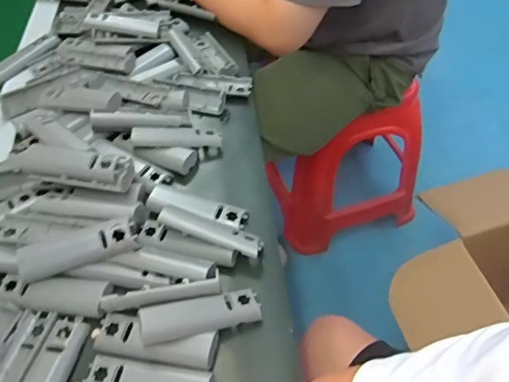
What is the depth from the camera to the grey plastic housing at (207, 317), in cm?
40.4
